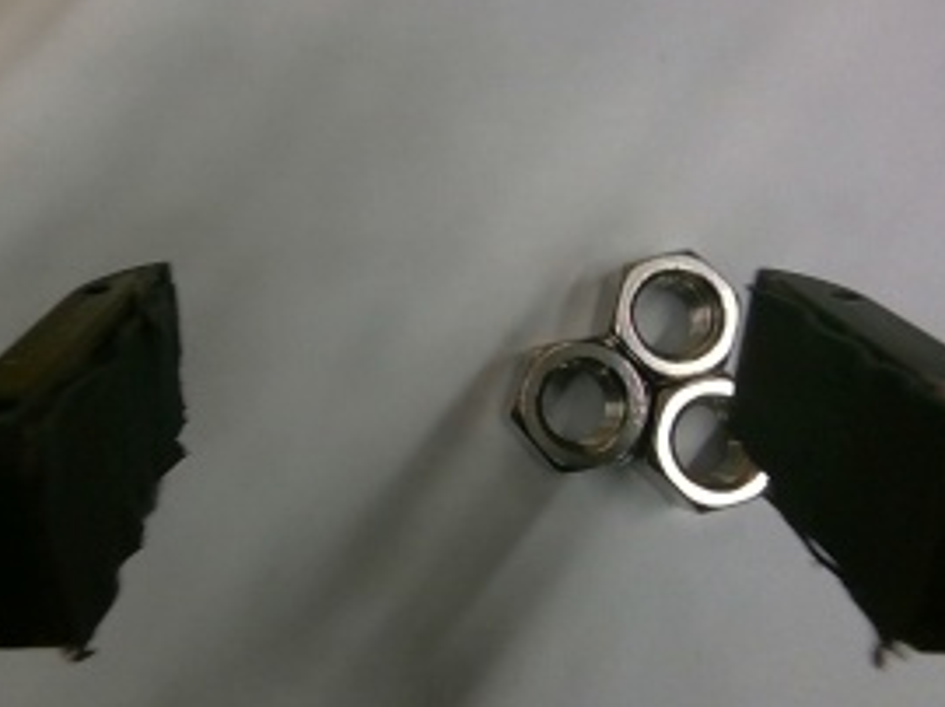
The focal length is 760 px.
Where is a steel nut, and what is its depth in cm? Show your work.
Position in the image: (575, 453)
Edges: (512, 406), (649, 406)
Size in pixels = 649 - 512 = 137 px
Physical size ~ 2.2 cm
Distance from the camera = focal length * physical size / size in pixels = 760 * 2.2 / 137 = 12.2 cm
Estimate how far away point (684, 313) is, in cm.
13.3
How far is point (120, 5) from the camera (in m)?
0.14
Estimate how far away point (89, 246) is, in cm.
13.8
